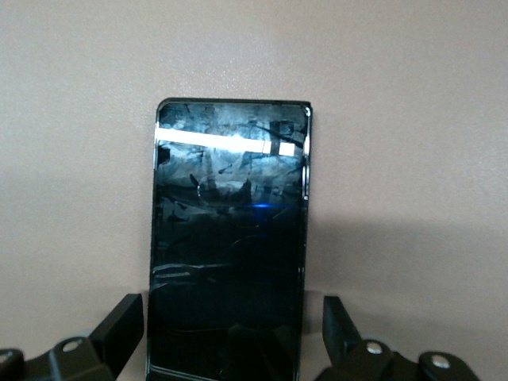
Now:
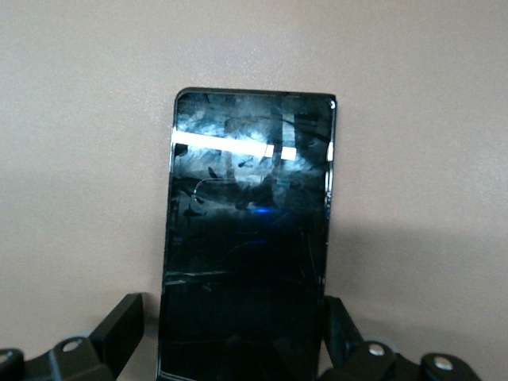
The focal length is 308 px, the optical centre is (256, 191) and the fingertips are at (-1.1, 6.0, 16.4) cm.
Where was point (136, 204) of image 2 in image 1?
[123, 210]
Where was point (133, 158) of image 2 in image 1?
[120, 166]
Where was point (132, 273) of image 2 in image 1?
[122, 276]
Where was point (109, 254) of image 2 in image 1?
[99, 258]
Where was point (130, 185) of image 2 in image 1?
[117, 192]
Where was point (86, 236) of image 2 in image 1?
[77, 242]
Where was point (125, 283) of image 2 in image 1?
[115, 286]
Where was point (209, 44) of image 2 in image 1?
[189, 55]
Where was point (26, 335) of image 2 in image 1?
[25, 333]
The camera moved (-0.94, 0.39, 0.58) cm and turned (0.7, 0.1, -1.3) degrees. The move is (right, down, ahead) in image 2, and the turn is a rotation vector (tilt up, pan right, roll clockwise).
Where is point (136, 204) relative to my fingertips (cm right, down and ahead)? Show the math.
Same point in image 1: (123, 210)
Lens distortion: small
Without the rotation = (123, 210) rotated by (-0.7, -0.1, 1.3) degrees = (122, 211)
Shift in x = 122 - 136 = -14 px
Pixels from centre = 122 - 256 = -134 px
Depth = (focal length · move right - pixels from centre · move ahead) / shift = (308 · (-0.94) - (-134) · 0.58) / (-14) = (-289.52 - (-77.72)) / (-14) = -211.8 / (-14) = 15.1 cm
Right of the camera = (x - centre x) · depth / focal length = (136 - 256) · 15.1 / 308 = -5.9 cm
Down from the camera = (y - centre y) · depth / focal length = (204 - 191) · 15.1 / 308 = 0.6 cm
Offset = (right, down, depth) - fingertips = (-5.9, 0.6, 15.1) - (-1.1, 6.0, 16.4) = (-4.8, -5.4, -1.3) cm
Would the fingertips close on that exact spot? no
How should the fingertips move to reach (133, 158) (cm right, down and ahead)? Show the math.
Same point in image 1: (120, 166)
Lens distortion: small, but the parallax is too slight for a reliable depth
Depth ≈ 14.8 cm
Right of the camera = (x - centre x) · depth / focal length = (133 - 256) · 14.8 / 308 = -5.9 cm
Down from the camera = (y - centre y) · depth / focal length = (158 - 191) · 14.8 / 308 = -1.6 cm
Offset = (right, down, depth) - fingertips = (-5.9, -1.6, 14.8) - (-1.1, 6.0, 16.4) = (-4.8, -7.6, -1.6) cm
Would the fingertips close on that exact spot? no
